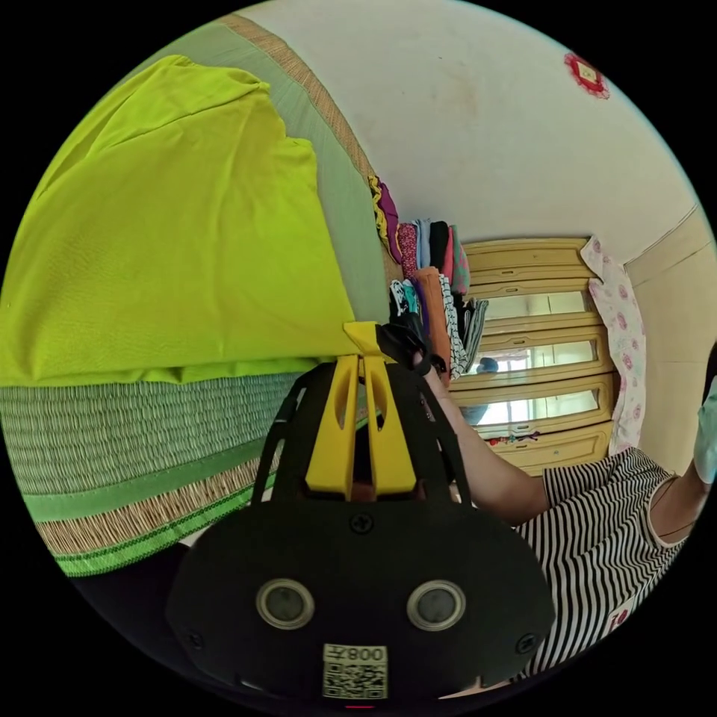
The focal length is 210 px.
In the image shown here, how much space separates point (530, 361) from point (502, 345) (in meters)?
0.309

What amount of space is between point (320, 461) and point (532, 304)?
2086 mm

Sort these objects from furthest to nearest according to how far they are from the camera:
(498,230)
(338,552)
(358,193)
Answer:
(498,230)
(358,193)
(338,552)

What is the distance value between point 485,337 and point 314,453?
6.206ft

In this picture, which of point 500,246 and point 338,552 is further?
point 500,246

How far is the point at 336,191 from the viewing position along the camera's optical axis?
0.430 m

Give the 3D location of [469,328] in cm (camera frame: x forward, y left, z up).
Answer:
(114.2, -63.9, 21.8)

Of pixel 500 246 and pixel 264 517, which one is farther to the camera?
pixel 500 246

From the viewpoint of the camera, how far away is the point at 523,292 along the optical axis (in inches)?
55.31

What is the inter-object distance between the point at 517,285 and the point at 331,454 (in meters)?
2.026

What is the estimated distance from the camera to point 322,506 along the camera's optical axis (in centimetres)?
5.1

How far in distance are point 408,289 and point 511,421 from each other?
1569 mm

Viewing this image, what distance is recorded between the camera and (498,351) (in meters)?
1.582

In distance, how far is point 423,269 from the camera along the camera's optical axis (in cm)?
81.5

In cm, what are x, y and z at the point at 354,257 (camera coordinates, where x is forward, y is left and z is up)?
(49.2, 1.7, 27.2)

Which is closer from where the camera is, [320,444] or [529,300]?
[320,444]

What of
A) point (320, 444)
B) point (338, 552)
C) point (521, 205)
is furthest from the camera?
point (521, 205)

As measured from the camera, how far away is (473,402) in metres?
1.686

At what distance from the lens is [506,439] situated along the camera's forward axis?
4.948ft

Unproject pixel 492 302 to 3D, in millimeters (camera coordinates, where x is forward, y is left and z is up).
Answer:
(1553, -1122, 531)

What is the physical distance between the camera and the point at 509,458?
1.502 metres

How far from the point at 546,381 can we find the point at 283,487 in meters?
2.106

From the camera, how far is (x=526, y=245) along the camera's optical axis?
4.415 ft
